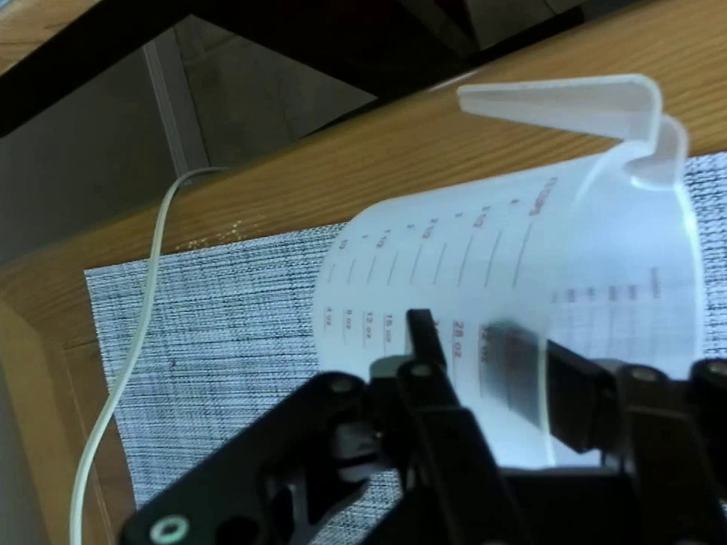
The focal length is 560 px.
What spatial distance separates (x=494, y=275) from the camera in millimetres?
167

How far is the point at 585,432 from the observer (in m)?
0.097

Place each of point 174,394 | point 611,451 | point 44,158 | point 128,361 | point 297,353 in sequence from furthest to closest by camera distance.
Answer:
point 44,158
point 174,394
point 297,353
point 128,361
point 611,451

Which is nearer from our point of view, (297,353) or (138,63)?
(297,353)

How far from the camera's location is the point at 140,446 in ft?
1.391

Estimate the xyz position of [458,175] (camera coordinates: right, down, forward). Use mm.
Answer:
(50, -51, 291)

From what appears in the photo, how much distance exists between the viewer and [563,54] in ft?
0.868

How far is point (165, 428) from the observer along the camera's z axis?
0.411 m

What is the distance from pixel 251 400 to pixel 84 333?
0.517 feet

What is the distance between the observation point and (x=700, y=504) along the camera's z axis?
7.7 cm

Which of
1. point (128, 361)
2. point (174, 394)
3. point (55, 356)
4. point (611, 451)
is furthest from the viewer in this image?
point (55, 356)

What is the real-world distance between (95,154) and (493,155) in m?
0.867

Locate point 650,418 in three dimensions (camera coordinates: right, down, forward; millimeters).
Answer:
(53, 27, 102)

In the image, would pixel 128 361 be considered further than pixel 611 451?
Yes

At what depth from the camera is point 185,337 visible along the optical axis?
390mm

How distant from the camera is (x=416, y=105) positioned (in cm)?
29.5

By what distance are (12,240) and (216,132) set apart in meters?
0.501

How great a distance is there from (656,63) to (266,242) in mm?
229

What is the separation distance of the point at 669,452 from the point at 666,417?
12 mm

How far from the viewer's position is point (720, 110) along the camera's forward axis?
0.798ft

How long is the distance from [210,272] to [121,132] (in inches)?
30.79

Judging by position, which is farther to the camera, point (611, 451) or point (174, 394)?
point (174, 394)

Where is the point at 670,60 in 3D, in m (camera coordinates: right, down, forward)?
(0.137, -0.095, 0.248)
